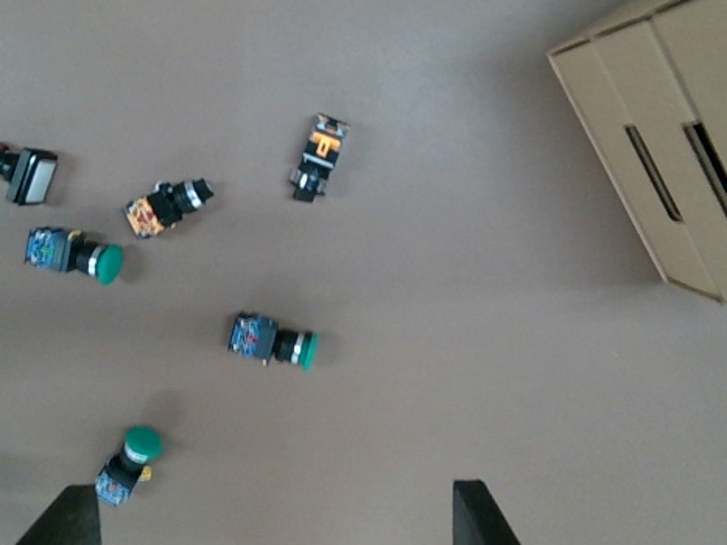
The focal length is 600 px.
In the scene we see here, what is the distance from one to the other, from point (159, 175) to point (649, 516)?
59.7cm

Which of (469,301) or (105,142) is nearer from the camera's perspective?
(105,142)

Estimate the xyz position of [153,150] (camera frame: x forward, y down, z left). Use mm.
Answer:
(531, -111, 190)

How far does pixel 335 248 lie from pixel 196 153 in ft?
0.501

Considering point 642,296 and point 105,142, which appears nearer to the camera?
point 105,142

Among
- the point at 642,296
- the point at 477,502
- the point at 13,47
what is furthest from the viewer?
the point at 642,296

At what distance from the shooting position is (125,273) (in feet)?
1.814

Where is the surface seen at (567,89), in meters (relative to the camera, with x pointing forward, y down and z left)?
(0.540, -0.160, -0.177)

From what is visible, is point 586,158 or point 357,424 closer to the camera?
point 586,158

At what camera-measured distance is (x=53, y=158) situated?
0.517 meters

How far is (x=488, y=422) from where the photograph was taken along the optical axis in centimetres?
60.7

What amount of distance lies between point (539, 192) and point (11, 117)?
0.482m

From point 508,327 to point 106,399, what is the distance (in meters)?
0.399

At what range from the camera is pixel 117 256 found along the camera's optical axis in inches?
20.94

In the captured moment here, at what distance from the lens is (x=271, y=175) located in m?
0.543

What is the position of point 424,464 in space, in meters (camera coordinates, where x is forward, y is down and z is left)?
(0.613, 0.194, -0.060)

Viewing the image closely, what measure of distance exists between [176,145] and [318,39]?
156 mm

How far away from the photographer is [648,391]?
0.610m

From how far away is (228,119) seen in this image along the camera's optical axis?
0.530 metres

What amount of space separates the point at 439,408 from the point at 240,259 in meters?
0.244

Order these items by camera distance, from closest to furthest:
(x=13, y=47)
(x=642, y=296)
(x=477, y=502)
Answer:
(x=477, y=502) → (x=13, y=47) → (x=642, y=296)

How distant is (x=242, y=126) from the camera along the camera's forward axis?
53.2 centimetres

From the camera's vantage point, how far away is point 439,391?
0.597 meters
